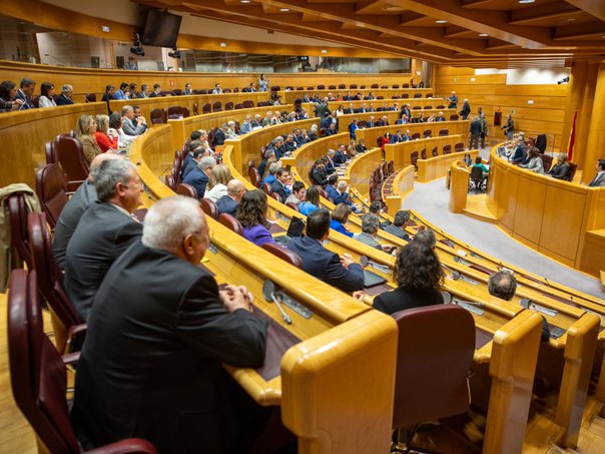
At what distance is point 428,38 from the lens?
8.58m

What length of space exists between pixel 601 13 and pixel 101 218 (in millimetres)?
5717

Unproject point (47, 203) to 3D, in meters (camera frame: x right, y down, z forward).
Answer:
(-1.36, -0.12, 2.45)

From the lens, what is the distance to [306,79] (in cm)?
1808

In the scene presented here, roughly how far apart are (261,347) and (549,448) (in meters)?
1.99

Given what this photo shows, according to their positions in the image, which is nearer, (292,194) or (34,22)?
(292,194)

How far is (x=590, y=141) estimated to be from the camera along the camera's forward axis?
10679mm

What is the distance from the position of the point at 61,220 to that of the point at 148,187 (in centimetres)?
105

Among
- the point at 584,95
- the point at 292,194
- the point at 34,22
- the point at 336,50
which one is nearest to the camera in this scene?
the point at 292,194

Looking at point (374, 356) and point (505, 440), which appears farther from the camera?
point (505, 440)

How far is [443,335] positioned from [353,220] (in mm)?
4089

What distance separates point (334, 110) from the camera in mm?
14426

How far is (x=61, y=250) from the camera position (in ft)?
6.96

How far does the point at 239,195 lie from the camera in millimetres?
3679

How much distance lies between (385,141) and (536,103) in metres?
6.34

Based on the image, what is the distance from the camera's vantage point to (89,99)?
7674 mm

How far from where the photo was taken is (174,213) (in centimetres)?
126

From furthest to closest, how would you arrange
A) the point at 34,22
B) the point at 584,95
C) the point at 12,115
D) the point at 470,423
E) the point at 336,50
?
the point at 336,50, the point at 584,95, the point at 34,22, the point at 12,115, the point at 470,423

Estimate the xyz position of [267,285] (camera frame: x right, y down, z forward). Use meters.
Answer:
(-0.11, 0.18, 1.46)

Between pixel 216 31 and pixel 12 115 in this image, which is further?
pixel 216 31

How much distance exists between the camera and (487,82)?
18191mm

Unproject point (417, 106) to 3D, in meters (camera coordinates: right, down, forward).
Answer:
(4.27, -4.47, 17.34)

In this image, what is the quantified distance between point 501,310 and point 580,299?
9.34ft
